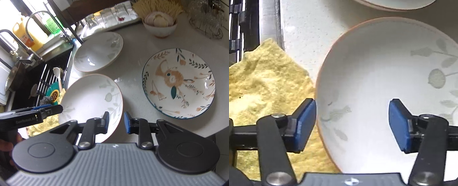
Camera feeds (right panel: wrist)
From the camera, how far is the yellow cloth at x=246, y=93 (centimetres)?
25.0 centimetres
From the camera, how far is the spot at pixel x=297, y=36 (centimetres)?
27.9 centimetres
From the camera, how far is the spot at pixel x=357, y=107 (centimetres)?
25.4 centimetres
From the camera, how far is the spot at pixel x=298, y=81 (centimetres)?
25.3 centimetres
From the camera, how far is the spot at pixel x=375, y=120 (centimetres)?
25.7 centimetres
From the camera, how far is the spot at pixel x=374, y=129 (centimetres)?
25.3 centimetres
